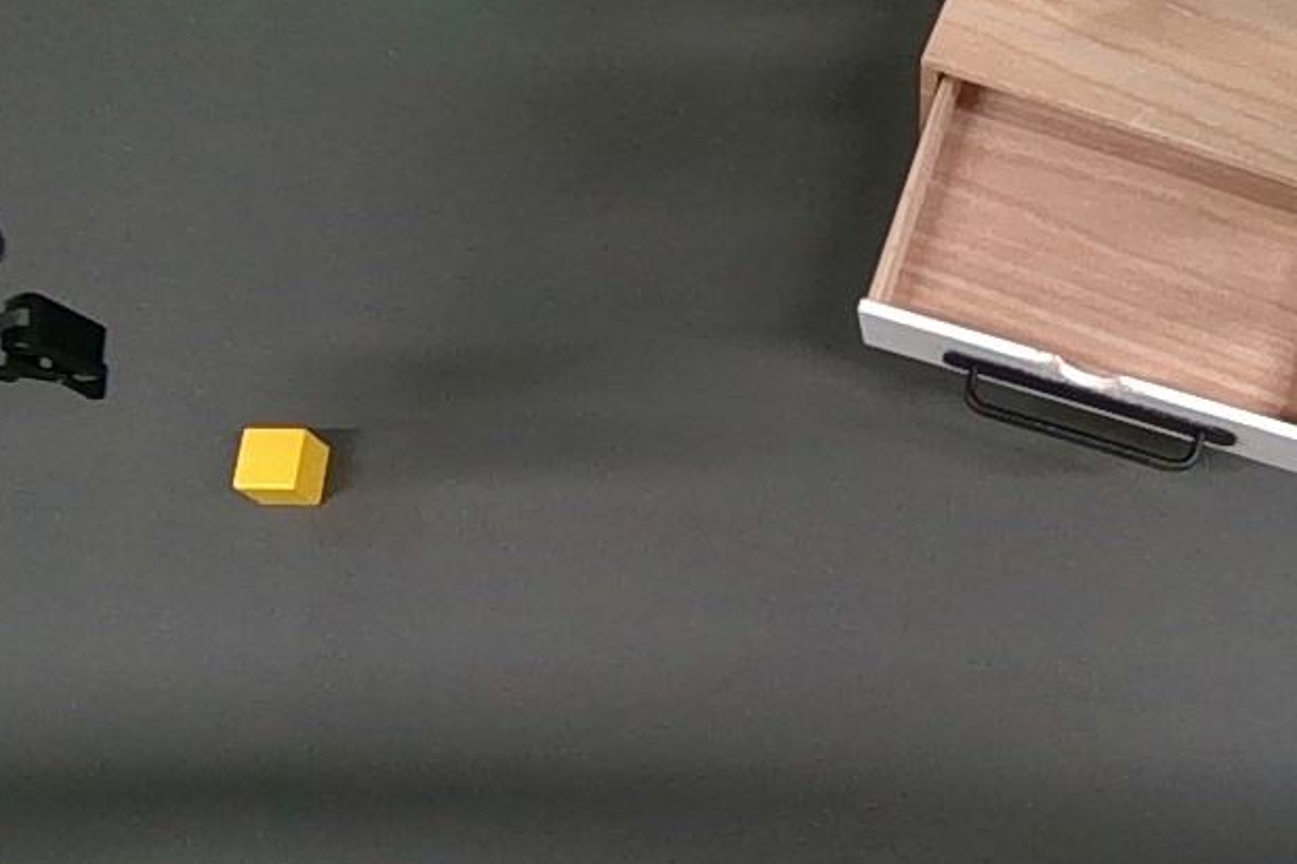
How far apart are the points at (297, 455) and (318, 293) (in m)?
0.158
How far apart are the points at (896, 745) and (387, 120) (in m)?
0.683
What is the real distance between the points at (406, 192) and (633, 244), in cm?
20.4
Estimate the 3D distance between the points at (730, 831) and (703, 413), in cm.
31.7
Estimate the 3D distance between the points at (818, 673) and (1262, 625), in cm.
33.1
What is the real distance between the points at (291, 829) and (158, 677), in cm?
15.7
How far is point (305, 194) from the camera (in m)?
1.178
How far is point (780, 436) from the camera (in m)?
1.087
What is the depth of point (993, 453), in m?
1.076
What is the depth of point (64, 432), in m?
1.110
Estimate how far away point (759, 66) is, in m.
1.203
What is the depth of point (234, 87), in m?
1.218
